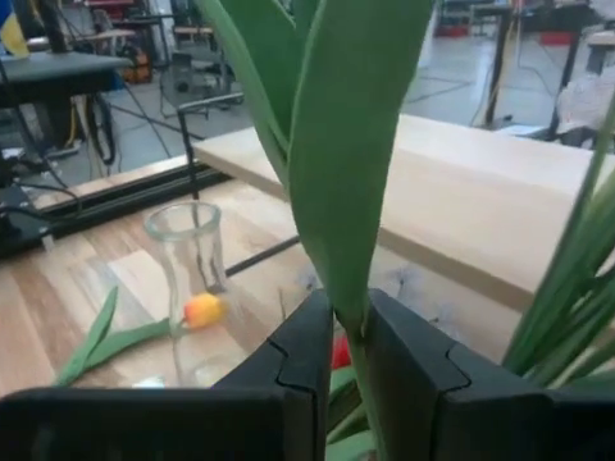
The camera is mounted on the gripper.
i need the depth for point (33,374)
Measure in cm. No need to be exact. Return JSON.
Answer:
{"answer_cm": 33}
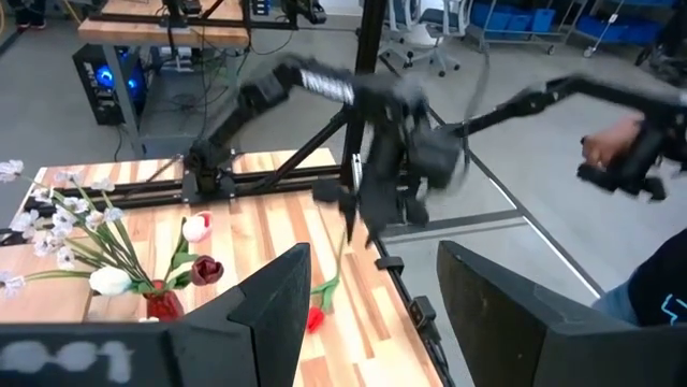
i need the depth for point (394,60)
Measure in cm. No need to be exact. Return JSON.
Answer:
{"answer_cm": 414}
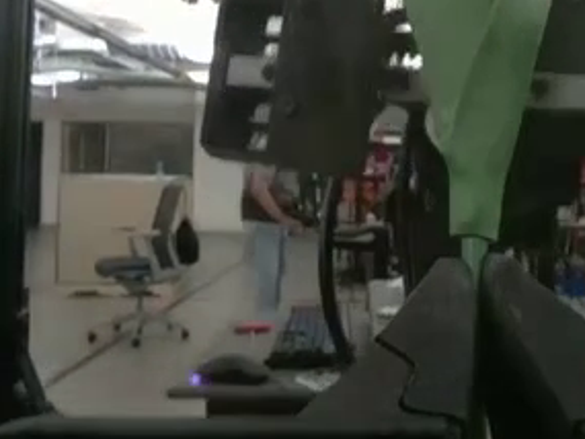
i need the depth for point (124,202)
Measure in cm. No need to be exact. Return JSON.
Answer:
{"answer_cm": 526}
